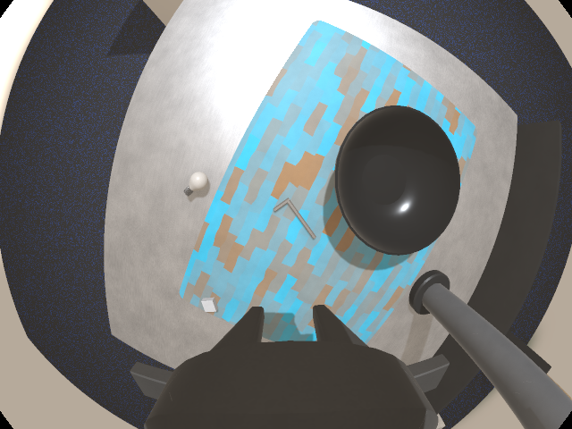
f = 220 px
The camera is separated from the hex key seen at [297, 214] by 30.8 cm.
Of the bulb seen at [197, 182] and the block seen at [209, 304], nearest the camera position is the bulb.
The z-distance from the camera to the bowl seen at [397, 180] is 29.9 cm.
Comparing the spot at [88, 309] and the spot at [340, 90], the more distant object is the spot at [88, 309].
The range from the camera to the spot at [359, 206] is 29.8 cm.
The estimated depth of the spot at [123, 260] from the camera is 33.2 cm.
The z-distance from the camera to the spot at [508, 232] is 32.0 cm.
